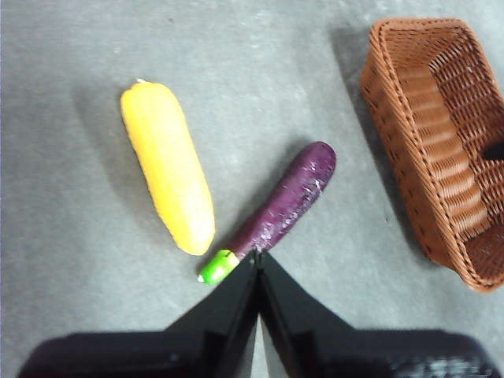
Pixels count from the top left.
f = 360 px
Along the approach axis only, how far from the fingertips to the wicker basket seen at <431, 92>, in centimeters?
37.9 cm
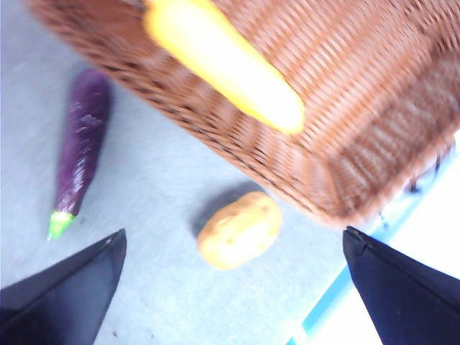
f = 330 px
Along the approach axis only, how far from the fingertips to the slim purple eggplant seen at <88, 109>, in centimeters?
21.2 cm
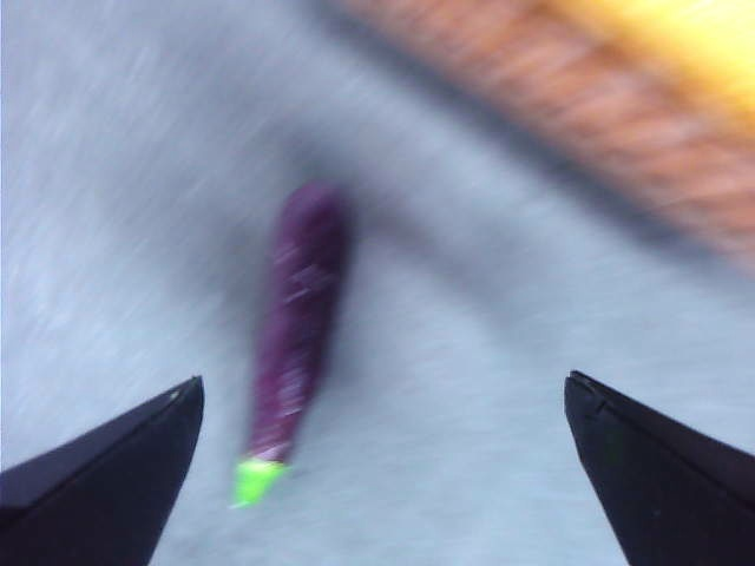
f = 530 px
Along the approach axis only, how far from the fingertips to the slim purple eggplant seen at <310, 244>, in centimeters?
15.8 cm
